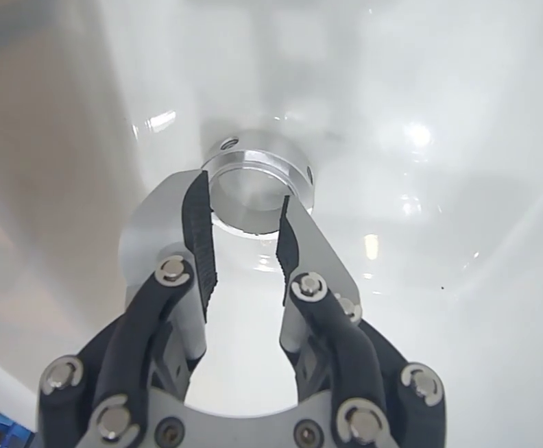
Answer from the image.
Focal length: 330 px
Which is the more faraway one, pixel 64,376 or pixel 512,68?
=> pixel 512,68
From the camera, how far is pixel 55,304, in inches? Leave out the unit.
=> 4.4
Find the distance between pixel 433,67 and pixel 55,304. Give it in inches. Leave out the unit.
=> 6.0
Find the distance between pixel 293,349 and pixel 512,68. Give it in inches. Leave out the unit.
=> 4.3
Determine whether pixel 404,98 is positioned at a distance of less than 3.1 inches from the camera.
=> No
